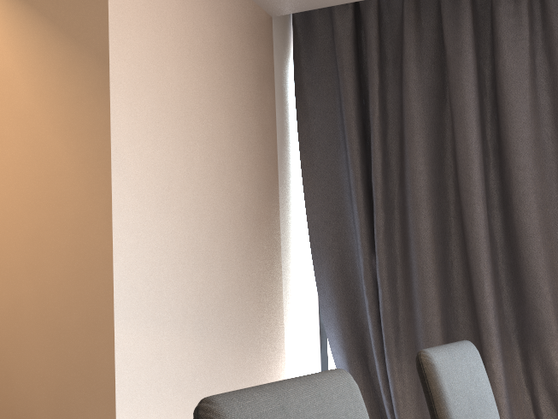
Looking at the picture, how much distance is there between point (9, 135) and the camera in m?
2.66

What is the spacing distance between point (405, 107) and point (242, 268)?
1159 mm

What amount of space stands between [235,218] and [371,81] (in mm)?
1082

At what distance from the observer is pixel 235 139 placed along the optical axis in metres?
3.28

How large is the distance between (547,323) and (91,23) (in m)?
2.27

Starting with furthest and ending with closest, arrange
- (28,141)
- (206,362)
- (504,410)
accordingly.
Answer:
(504,410) > (206,362) > (28,141)

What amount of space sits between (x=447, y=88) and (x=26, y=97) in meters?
2.01

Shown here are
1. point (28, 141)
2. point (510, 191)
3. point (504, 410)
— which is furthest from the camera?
point (510, 191)

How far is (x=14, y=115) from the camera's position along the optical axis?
266cm

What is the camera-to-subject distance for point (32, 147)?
2610 mm

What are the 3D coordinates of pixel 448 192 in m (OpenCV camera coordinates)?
(0.83, -0.08, 3.63)

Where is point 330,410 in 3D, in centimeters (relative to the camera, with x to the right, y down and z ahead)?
(6, 24, 90)

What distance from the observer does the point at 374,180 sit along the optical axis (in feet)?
12.1

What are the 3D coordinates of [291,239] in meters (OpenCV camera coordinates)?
(0.07, 0.15, 3.77)

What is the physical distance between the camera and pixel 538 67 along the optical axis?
354cm

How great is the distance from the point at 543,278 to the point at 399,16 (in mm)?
1498

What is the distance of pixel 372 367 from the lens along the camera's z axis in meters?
3.76

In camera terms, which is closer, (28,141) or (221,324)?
(28,141)

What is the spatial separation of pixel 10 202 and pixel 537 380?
2.34 m

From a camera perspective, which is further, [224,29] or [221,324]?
[224,29]

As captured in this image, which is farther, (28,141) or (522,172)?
(522,172)

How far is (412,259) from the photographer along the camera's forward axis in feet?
11.6

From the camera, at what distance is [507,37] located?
3525mm
